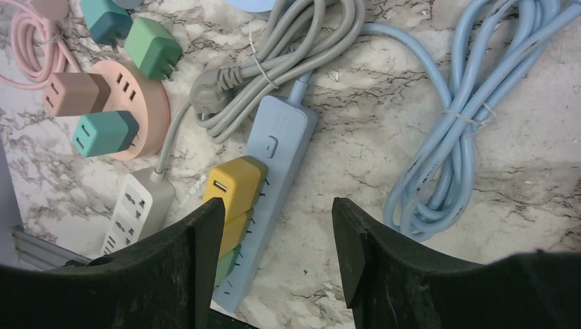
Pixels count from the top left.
Tell me which way, left or right, the TCP should go for the yellow plug at 236,178.
=> left
How far ahead of the fingertips is the blue power strip at 285,123, measured along the gripper's pointing direction in inches? No need to be exact. Digits only.
=> 4
Verify: TCP axis passes within 0.6 inches of the blue power strip at 285,123.
=> no
How far forward along the tool axis does the yellow plug at 236,178 sit relative to the gripper's fingertips in inches? No need to be exact. Digits only.
=> 2
